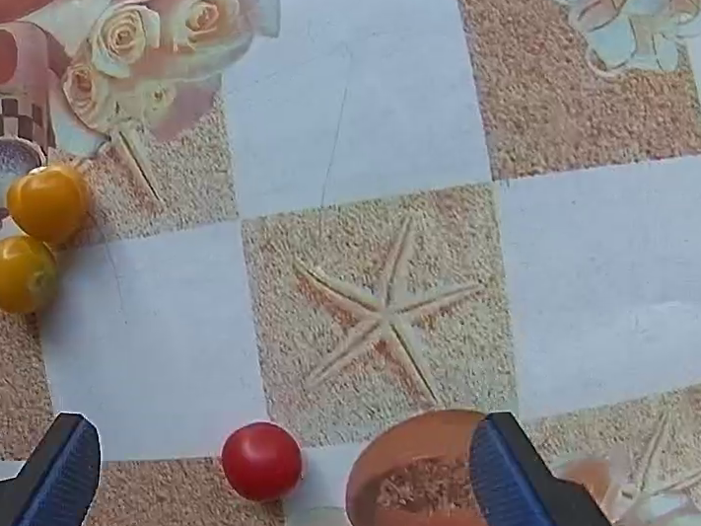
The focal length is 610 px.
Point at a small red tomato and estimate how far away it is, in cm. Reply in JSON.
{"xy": [262, 460], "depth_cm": 14.4}
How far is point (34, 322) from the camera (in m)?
0.169
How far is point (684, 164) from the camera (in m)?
0.136
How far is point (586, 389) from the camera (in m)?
0.143
